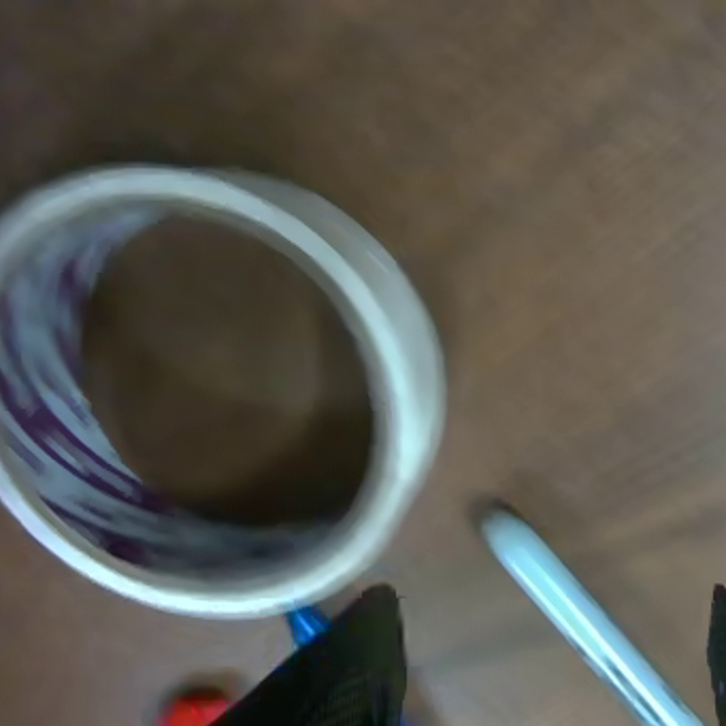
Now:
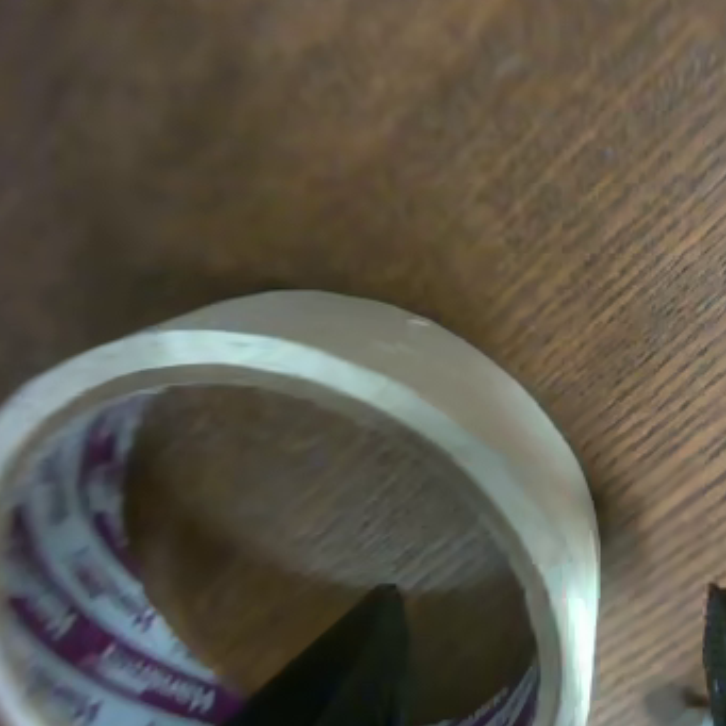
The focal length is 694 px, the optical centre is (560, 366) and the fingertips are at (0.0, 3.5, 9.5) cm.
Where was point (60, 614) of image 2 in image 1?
[28, 398]
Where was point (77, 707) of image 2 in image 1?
[32, 462]
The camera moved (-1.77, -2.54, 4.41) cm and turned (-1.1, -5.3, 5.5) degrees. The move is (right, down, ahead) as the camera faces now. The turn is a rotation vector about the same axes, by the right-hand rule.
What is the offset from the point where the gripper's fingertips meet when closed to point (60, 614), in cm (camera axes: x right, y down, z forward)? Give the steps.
In image 1: (28, 398)
Lens distortion: small
Without the rotation = (28, 398) rotated by (1.1, 5.3, -5.5) degrees = (128, 428)
Parallax in y = 428 - 614 = -186 px
Pixels from centre = 428 - 366 = 62 px
Depth = (focal length * move down - pixels from centre * move ahead) / parallax = (694 * (-2.54) - 62 * 4.41) / (-186) = (-1762.76 - 273.42) / (-186) = -2036.18 / (-186) = 10.9 cm
Right of the camera ~ -8.0 cm
Down from the camera ~ 4.0 cm
From the fingertips = (right, down, depth) - fingertips = (-8.0, 4.0, 10.9) - (0.0, 3.5, 9.5) = (-8.0, 0.5, 1.4) cm
Between the fingers? no
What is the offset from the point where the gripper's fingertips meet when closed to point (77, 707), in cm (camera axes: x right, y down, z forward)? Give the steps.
In image 1: (32, 462)
Lens distortion: small
Without the rotation = (32, 462) rotated by (1.1, 5.3, -5.5) degrees = (138, 487)
Parallax in y = 487 - 707 = -220 px
Pixels from centre = 487 - 366 = 121 px
Depth = (focal length * move down - pixels from centre * move ahead) / parallax = (694 * (-2.54) - 121 * 4.41) / (-220) = (-1762.76 - 533.61) / (-220) = -2296.37 / (-220) = 10.4 cm
Right of the camera = (x - centre x) * depth / focal length = (77 - 560) * 10.4 / 694 = -7.2 cm
Down from the camera = (y - centre y) * depth / focal length = (707 - 366) * 10.4 / 694 = 5.1 cm
From the fingertips = (right, down, depth) - fingertips = (-7.2, 5.1, 10.4) - (0.0, 3.5, 9.5) = (-7.2, 1.6, 0.9) cm
Between the fingers? no
